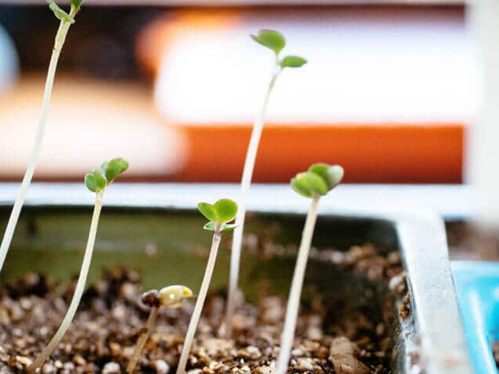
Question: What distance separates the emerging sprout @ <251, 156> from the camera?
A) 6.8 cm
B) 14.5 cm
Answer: B) 14.5 cm

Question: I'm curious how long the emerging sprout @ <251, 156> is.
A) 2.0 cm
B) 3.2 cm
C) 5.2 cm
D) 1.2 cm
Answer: C) 5.2 cm

